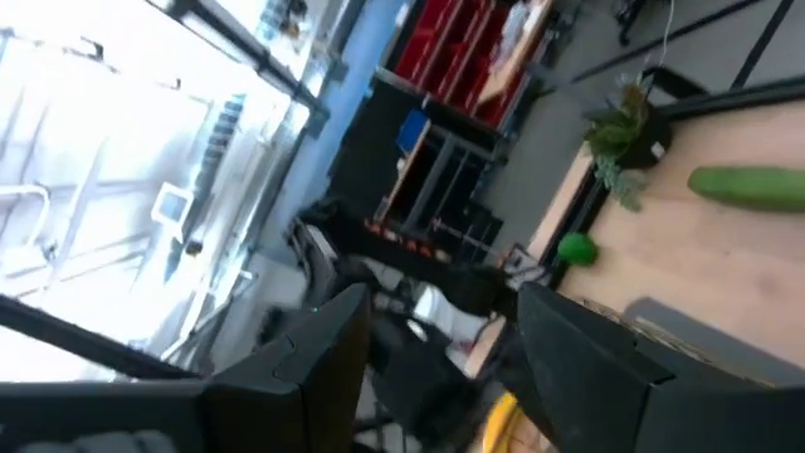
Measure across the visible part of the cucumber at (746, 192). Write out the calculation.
Physical span ~ 3.9 cm
Edge pixels: (746, 208), (747, 168)
Apparent span = sqrt((747 - 746)**2 + (208 - 168)**2) = 40 px
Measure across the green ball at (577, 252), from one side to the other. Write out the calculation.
Physical span ~ 4.8 cm
Edge pixels: (577, 233), (577, 264)
Apparent span = 264 - 233 = 31 px
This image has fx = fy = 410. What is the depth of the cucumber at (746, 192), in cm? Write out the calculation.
Distance from the camera = focal length * physical span / apparent span = 410 * 3.9 / 40 = 40.0 cm
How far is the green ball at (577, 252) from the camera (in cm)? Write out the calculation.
Distance from the camera = focal length * physical span / apparent span = 410 * 4.8 / 31 = 63.5 cm
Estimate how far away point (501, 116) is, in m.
4.264
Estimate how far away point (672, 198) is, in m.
0.514
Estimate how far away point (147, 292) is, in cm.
398.6
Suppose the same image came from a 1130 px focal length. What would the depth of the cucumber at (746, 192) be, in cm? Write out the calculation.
Distance from the camera = focal length * physical span / apparent span = 1130 * 3.9 / 40 = 110.2 cm
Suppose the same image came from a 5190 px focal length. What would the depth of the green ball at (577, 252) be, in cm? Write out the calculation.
Distance from the camera = focal length * physical span / apparent span = 5190 * 4.8 / 31 = 803.6 cm
